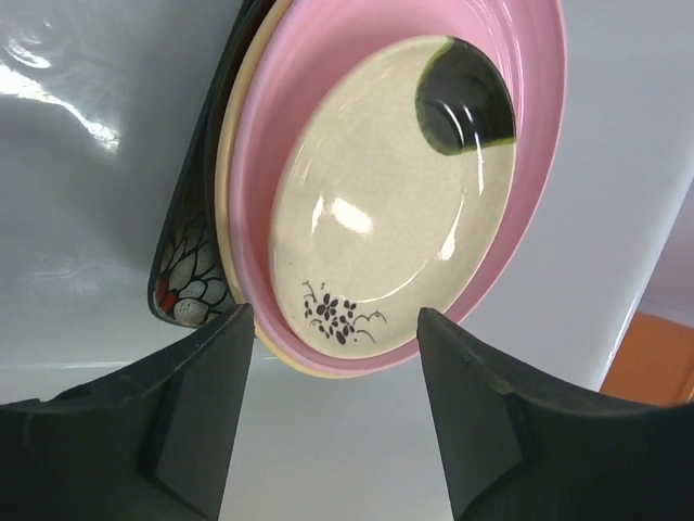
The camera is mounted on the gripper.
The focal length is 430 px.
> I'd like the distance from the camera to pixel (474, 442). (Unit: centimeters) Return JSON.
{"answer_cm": 9.0}
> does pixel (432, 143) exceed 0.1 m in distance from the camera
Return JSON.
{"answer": true}
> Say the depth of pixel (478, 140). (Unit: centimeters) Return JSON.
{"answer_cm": 21.5}
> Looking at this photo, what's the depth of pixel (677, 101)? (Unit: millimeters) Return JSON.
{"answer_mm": 271}
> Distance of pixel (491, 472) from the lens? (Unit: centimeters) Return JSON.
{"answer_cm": 8.0}
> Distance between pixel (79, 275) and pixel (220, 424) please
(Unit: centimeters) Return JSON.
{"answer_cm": 9.5}
